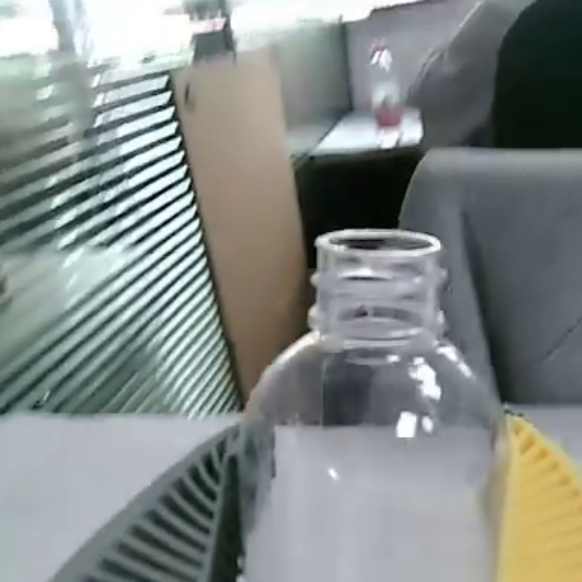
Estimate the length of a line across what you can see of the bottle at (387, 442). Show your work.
True span ≈ 4.1 cm
Edge pixels: (242, 441), (504, 444)
Span in the image = √((504 - 242)² + (444 - 441)²) = 262 px
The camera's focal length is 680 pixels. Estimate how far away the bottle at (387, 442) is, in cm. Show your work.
Distance = focal length · true span / span in the image = 680 · 4.1 / 262 = 10.6 cm
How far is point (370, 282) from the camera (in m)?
0.102
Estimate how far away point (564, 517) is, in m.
0.092
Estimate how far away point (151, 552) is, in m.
0.086
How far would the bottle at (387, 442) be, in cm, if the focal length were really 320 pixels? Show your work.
Distance = focal length · true span / span in the image = 320 · 4.1 / 262 = 5.0 cm
